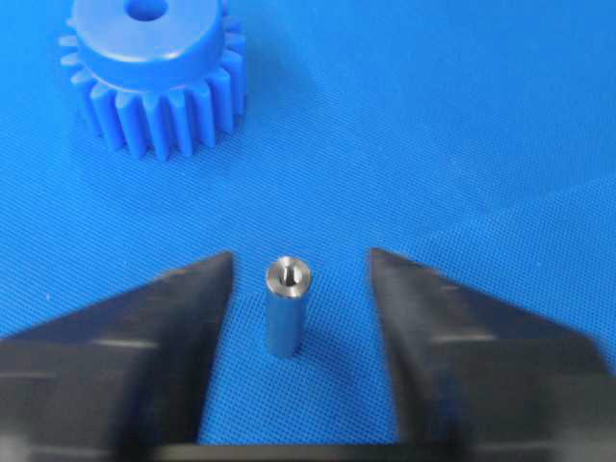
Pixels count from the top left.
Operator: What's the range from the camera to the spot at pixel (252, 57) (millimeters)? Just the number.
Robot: 258
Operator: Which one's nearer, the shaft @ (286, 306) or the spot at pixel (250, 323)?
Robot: shaft @ (286, 306)
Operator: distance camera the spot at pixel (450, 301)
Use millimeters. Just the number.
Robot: 111
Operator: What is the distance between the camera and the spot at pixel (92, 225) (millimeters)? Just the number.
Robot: 215
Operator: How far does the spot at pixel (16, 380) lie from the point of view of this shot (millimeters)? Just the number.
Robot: 83
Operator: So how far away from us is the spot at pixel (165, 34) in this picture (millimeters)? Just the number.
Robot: 202
